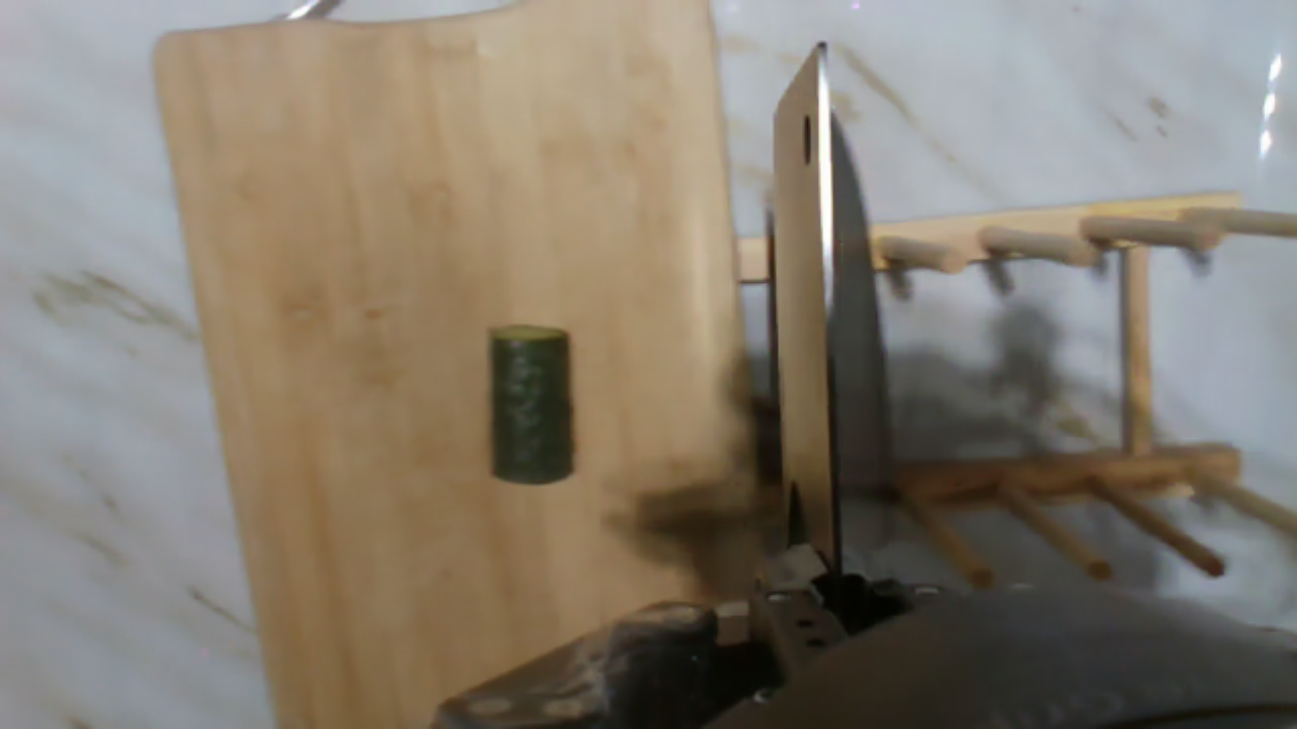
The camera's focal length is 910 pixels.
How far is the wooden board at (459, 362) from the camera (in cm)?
39.9
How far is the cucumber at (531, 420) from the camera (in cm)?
37.9
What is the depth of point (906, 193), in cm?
40.6
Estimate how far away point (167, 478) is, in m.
0.430
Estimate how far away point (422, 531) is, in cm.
41.5
